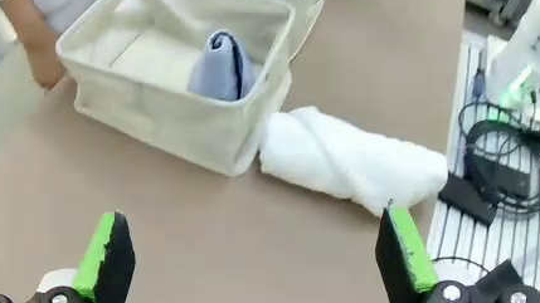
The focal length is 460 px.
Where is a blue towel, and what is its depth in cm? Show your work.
Location: (222, 74)
Endpoints: (212, 98), (239, 45)
Size in pixels = sqrt((239 - 212)^2 + (98 - 45)^2) = 59 px
True size ≈ 6.8 cm
Depth = focal length * true size / size in pixels = 460 * 6.8 / 59 = 53.0 cm
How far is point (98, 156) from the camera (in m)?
0.608
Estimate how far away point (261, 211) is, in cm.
57.4
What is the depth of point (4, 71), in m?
1.834
